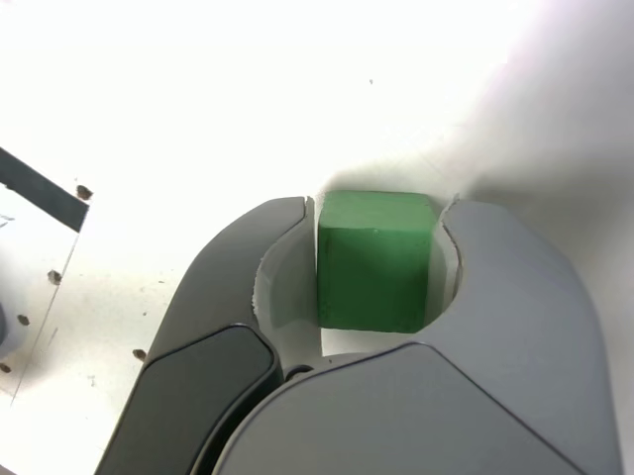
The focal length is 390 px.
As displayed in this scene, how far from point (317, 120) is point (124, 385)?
214 millimetres

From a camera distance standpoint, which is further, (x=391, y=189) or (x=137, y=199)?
(x=137, y=199)

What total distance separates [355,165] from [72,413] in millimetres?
274

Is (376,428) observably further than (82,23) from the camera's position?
No

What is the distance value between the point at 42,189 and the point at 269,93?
0.134 metres

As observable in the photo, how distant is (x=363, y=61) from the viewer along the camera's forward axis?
0.465 ft

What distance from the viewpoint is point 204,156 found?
17.1cm

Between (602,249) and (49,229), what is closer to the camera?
(602,249)

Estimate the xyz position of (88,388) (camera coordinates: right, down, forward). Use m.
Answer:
(-0.153, 0.102, 0.260)

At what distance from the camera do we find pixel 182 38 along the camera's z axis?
0.496 ft

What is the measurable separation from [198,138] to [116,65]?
0.146ft

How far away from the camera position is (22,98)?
6.97 inches

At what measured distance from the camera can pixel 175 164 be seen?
0.575ft

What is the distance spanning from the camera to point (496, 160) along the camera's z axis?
147 mm

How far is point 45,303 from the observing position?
0.765ft

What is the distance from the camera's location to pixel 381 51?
5.47 inches

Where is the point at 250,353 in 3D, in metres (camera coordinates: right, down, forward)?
(-0.011, 0.021, 0.069)

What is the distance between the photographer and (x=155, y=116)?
0.167m

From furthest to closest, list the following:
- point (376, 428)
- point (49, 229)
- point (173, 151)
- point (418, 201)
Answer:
1. point (49, 229)
2. point (173, 151)
3. point (418, 201)
4. point (376, 428)

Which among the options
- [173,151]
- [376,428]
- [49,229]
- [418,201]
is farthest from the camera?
[49,229]

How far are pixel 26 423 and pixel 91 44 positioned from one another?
291 mm

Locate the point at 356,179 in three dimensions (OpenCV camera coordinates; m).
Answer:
(0.017, -0.024, 0.161)

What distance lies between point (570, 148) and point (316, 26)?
4.04 inches
